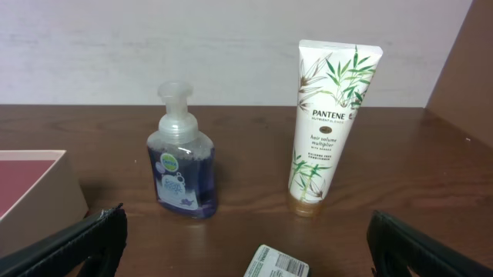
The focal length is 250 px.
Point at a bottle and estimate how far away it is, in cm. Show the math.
Pixel: (180, 147)
Endpoints: (150, 156), (213, 145)
Size in the image = √((213 − 150)² + (156 − 145)²) = 64 px
Real size ≈ 7.0 cm
Distance from the camera = focal length × real size ÷ size in the image = 250 × 7.0 ÷ 64 = 27.3 cm
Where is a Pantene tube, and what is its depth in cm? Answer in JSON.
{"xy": [337, 65], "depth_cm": 22.7}
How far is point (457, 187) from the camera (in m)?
0.38
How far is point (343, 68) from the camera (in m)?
0.23
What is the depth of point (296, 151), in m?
0.29
